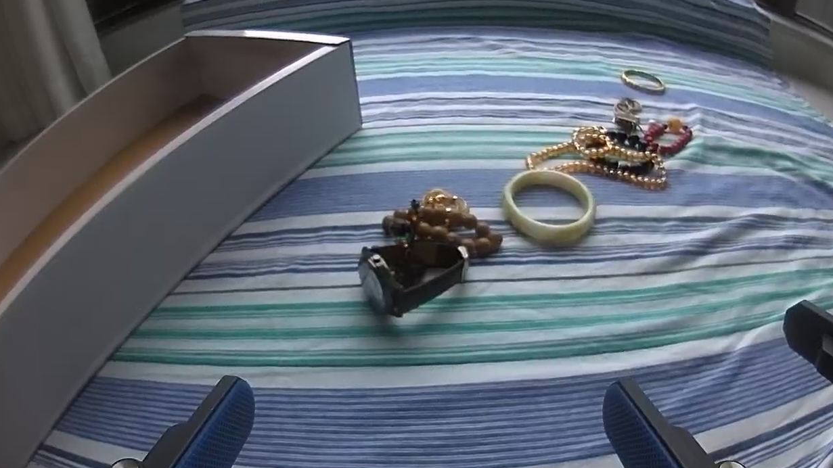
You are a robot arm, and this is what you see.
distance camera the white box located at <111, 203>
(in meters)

0.213 m

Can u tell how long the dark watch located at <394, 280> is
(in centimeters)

6.7 cm

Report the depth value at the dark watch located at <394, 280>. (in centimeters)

25.0 cm

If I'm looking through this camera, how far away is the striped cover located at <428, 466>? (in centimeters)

20.3 cm

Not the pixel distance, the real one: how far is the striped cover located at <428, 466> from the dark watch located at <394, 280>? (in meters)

0.110 m

